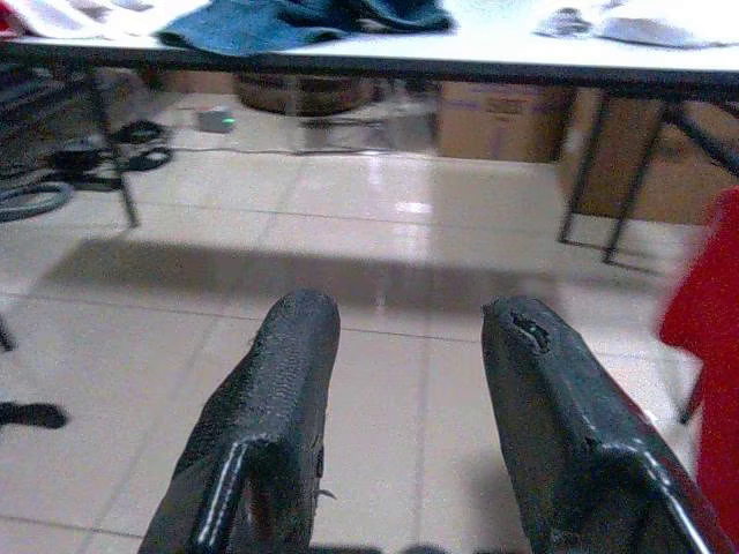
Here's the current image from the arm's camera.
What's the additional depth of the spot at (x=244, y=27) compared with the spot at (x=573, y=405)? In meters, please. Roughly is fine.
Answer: 0.57 metres
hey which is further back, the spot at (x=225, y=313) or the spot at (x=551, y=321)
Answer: The spot at (x=225, y=313)
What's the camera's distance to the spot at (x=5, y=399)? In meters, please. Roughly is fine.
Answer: 0.96 metres
